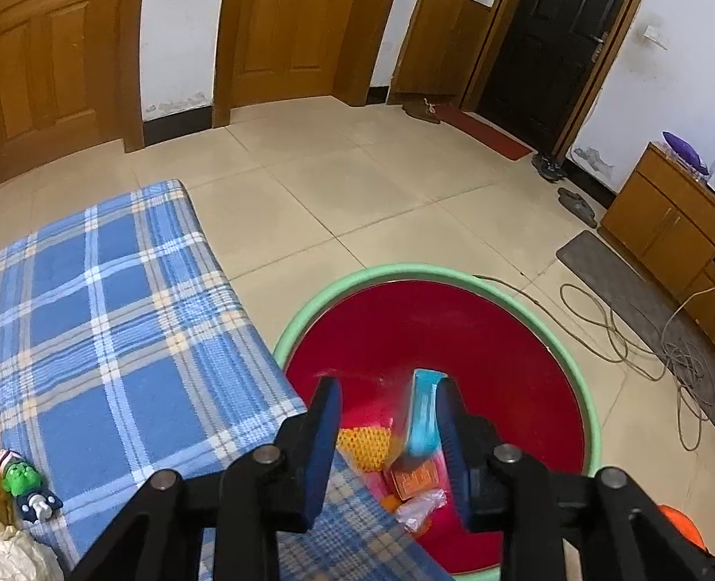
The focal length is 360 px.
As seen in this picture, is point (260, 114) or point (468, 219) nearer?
point (468, 219)

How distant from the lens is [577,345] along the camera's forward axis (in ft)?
3.260

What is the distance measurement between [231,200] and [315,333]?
1.059 metres

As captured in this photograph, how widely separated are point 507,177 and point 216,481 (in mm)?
1975

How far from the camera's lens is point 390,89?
2044 mm

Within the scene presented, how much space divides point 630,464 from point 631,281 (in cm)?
96.9

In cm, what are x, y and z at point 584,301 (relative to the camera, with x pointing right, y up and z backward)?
(85.6, -4.1, -115.2)

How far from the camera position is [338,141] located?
1597 millimetres

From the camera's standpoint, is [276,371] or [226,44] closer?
[276,371]

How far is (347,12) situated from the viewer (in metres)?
1.624

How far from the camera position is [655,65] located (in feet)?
3.857

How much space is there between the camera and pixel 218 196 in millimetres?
1172

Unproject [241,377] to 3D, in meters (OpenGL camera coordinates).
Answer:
(-0.065, -0.047, -0.186)

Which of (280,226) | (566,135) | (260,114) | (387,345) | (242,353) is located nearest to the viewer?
(242,353)

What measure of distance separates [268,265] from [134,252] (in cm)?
77.6

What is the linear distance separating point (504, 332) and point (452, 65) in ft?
8.215

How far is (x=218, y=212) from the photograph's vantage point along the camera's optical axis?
1119 mm

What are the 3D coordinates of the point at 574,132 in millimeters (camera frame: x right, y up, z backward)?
(1386, 1046, -1836)

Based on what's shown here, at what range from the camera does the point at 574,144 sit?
1.880 metres

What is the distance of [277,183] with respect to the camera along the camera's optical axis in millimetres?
1279

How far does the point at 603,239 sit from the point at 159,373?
1.936m

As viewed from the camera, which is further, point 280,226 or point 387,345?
point 280,226

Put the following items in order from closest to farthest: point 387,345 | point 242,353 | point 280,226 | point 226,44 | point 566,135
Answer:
point 242,353 < point 387,345 < point 280,226 < point 226,44 < point 566,135
